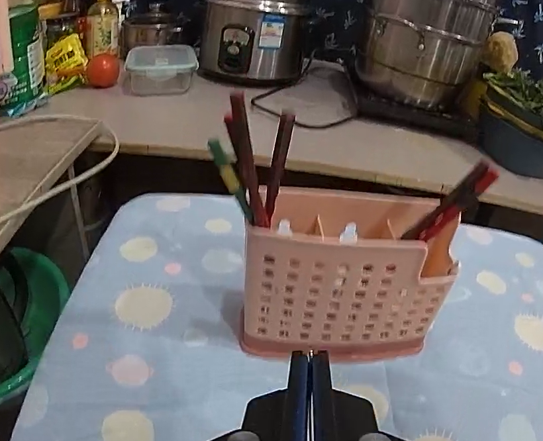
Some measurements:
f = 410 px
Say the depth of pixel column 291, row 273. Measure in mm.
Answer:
That's 311 millimetres.
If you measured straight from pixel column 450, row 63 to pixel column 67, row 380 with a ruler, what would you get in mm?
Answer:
Close to 803 millimetres.
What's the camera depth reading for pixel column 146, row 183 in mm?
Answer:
Roughly 765 millimetres.
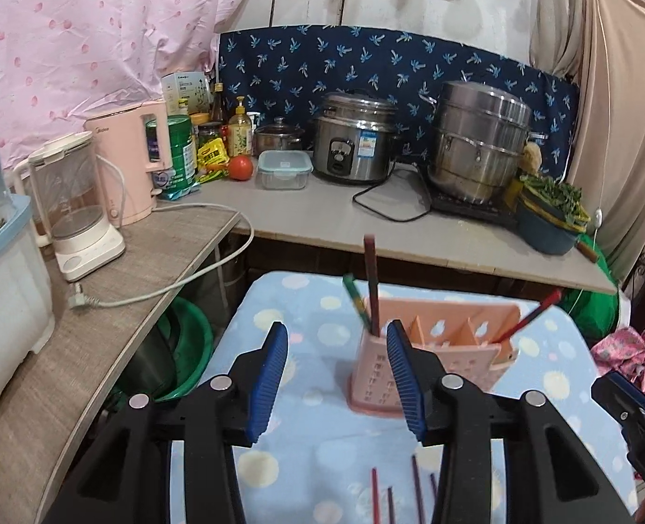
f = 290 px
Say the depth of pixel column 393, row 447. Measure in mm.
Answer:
That's 279 millimetres.
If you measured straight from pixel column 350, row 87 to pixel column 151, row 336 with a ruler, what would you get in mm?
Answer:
Close to 980 millimetres.
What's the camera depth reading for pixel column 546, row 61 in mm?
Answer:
Roughly 666 millimetres.
